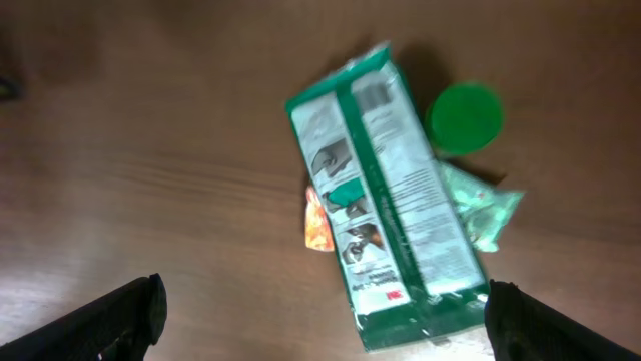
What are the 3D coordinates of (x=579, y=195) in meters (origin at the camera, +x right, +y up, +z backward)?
(0.308, -0.018, -0.378)

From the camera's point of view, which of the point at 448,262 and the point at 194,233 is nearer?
the point at 448,262

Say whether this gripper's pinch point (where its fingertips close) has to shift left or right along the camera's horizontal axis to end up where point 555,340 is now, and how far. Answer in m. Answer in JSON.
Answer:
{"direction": "right", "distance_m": 0.050}

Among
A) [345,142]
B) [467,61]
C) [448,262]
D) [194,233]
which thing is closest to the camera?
[448,262]

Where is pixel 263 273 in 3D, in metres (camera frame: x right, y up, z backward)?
(-0.068, -0.119, -0.413)

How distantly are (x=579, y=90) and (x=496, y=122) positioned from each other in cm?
16.6

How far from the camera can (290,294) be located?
40.9cm

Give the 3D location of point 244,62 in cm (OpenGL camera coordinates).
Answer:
(-9.4, 15.0, -41.8)

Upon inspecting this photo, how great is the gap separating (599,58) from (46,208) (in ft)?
2.39

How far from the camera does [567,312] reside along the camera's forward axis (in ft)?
1.24

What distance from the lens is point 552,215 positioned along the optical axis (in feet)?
1.25

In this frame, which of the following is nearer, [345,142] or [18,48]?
[345,142]

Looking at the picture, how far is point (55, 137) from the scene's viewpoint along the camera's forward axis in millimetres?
442

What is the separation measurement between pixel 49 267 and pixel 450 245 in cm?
51.5

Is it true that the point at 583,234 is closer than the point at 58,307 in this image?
Yes

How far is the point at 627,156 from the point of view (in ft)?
1.23

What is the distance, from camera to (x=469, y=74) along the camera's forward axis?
15.39 inches

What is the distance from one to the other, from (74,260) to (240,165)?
0.872ft

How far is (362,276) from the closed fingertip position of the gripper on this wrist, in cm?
25.4

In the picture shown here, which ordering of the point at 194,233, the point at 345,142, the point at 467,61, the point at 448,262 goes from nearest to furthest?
the point at 448,262, the point at 345,142, the point at 467,61, the point at 194,233

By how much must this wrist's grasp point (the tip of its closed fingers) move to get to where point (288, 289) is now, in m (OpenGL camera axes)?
(-0.036, -0.104, -0.315)

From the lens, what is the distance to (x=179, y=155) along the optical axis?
1.393 feet

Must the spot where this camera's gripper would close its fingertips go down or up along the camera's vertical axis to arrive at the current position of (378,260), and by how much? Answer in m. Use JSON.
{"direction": "down", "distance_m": 0.047}

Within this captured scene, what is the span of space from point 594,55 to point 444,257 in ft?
1.01

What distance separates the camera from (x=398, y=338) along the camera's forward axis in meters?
0.32

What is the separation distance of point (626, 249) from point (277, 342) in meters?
0.43

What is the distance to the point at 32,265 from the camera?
17.46 inches
